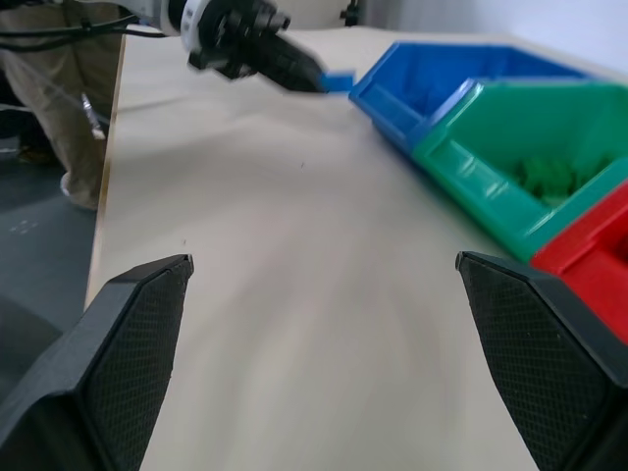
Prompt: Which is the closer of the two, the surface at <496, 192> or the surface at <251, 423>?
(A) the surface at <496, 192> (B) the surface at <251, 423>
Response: (B) the surface at <251, 423>

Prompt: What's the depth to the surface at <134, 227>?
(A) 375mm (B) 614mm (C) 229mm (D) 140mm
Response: (C) 229mm

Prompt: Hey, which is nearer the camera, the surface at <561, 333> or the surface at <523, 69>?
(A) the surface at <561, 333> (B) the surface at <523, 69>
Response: (A) the surface at <561, 333>

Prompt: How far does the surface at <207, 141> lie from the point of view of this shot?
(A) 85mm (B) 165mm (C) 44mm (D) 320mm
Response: (D) 320mm

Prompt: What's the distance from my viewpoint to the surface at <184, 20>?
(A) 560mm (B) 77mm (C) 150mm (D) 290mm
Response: (D) 290mm

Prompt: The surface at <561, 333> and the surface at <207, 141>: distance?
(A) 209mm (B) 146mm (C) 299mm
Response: (C) 299mm

